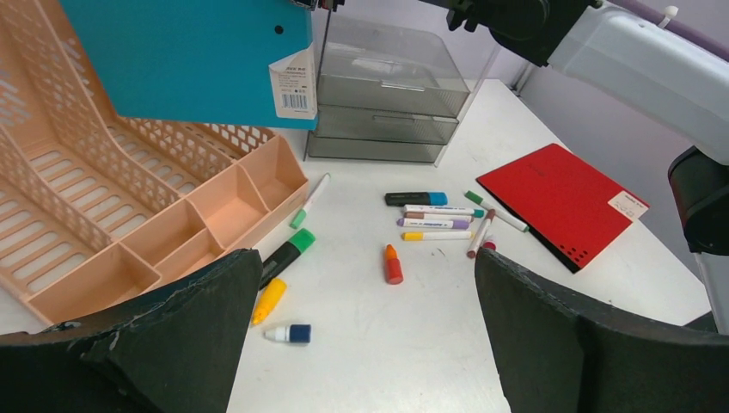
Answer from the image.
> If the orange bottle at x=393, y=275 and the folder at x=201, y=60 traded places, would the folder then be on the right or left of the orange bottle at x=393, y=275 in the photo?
right
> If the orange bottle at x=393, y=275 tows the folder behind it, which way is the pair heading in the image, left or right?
right
